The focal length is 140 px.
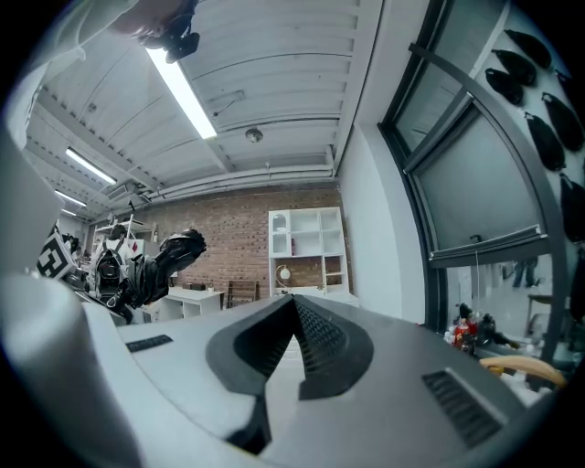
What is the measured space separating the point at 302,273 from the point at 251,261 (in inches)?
32.78

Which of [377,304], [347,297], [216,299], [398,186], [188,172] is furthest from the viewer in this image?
[188,172]

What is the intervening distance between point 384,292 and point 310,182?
2068 mm

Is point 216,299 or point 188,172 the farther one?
point 188,172

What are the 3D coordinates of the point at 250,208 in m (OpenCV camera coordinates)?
(-0.783, -0.376, 2.404)

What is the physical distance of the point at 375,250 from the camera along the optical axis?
1.276m

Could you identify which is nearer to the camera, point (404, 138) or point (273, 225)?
point (404, 138)

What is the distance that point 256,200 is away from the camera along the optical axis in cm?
244.0

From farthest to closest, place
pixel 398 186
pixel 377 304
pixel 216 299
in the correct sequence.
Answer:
pixel 216 299
pixel 377 304
pixel 398 186

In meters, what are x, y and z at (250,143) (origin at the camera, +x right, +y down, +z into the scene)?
(-0.692, -1.377, 1.935)

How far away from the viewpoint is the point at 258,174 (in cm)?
209.1

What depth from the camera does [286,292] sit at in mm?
1814

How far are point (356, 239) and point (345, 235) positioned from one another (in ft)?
1.159

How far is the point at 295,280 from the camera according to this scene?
80.75 inches

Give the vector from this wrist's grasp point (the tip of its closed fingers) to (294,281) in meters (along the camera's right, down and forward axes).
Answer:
(0.011, 0.749, 1.938)

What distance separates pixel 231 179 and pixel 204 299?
6.403ft

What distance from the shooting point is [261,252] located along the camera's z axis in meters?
2.197

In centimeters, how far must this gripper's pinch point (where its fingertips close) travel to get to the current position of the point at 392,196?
130.7

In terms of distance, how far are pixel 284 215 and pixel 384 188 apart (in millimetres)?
1299

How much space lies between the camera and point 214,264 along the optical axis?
7.196 ft

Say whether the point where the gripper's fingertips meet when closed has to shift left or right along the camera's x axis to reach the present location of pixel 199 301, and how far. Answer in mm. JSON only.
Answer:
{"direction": "left", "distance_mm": 1231}

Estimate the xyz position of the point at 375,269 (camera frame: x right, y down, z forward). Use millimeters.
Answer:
(826, 405, 1274)

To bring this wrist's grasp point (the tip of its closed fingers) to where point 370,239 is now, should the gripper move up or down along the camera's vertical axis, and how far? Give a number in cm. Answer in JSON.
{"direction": "down", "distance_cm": 5.7}

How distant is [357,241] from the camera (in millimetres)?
1743

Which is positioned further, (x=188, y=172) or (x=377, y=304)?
(x=188, y=172)

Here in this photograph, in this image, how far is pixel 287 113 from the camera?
149.6cm

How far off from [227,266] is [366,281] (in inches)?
83.00
